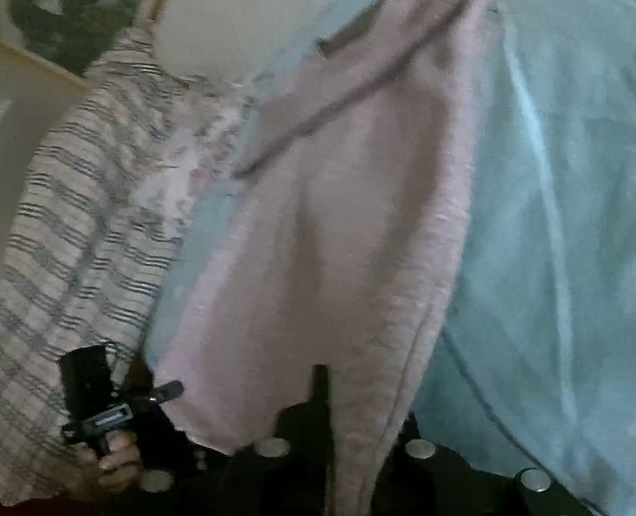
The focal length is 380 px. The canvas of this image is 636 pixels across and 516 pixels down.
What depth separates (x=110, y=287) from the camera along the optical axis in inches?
29.78

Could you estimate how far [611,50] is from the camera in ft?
0.325

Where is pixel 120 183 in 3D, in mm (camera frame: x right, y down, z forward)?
(-507, -196, 863)

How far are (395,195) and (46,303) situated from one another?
0.801 meters

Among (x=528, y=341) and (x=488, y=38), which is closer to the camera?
(x=528, y=341)

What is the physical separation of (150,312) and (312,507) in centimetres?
77.4

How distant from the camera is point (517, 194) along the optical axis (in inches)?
4.45

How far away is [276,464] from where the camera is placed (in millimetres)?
75

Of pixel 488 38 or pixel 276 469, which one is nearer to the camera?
pixel 276 469

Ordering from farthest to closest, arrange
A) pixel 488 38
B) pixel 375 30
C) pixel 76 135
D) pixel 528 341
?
1. pixel 76 135
2. pixel 375 30
3. pixel 488 38
4. pixel 528 341

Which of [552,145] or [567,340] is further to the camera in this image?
[552,145]

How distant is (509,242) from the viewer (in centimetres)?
10.8

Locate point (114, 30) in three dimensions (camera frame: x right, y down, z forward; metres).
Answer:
(-0.776, -0.863, 1.075)

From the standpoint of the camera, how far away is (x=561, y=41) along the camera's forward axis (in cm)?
12.6

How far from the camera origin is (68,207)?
73.6 centimetres

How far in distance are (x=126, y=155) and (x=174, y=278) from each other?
0.411 meters

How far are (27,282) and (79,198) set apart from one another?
0.761ft

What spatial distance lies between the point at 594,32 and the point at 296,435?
195 mm

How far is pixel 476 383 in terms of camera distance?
99mm

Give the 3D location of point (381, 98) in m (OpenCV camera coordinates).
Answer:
(0.048, -0.127, 0.277)

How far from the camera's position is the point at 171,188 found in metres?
0.852

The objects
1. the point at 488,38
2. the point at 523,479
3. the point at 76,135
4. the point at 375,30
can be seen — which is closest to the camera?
the point at 523,479

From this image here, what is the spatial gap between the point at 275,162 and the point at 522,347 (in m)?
0.393
